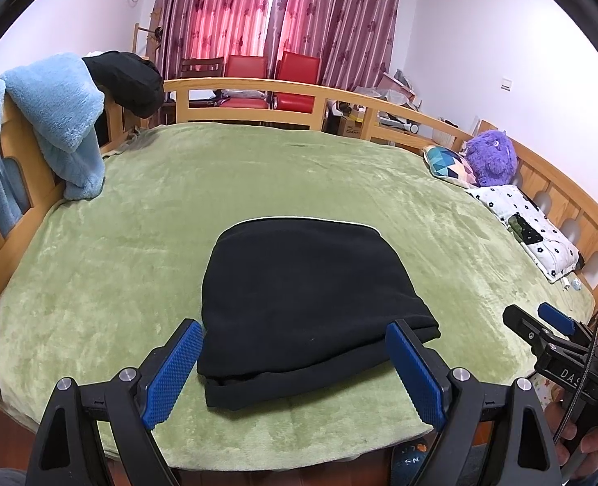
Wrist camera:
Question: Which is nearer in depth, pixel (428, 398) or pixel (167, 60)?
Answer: Pixel (428, 398)

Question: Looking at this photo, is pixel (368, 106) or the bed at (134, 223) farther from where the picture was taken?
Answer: Pixel (368, 106)

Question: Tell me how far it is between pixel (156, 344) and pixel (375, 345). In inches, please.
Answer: Around 11.2 inches

